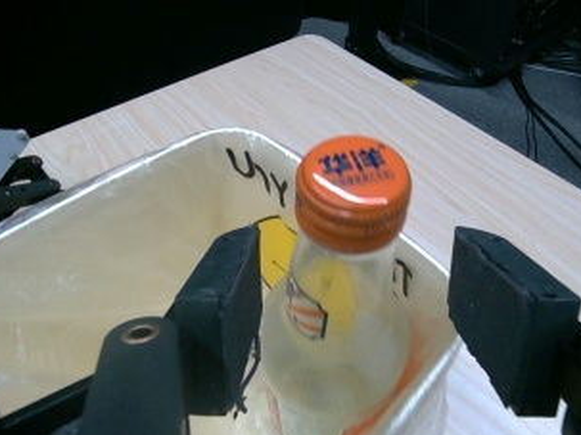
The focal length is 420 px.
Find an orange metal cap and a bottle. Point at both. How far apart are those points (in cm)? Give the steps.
Orange metal cap: at (351, 181), depth ≈ 9.4 cm
Bottle: at (336, 330), depth ≈ 11.1 cm
Gap in the image plane ≈ 3.8 cm
Depth gap = 11.1 - 9.4 = 1.7 cm
Straight-line distance = √(gap in the image plane² + depth gap²) = √(3.8² + 1.7²) = 4.2 cm
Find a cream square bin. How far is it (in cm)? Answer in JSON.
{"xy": [85, 263], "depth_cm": 19.4}
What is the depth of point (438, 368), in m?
0.133
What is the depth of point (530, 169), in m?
0.419
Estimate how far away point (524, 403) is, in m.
0.075
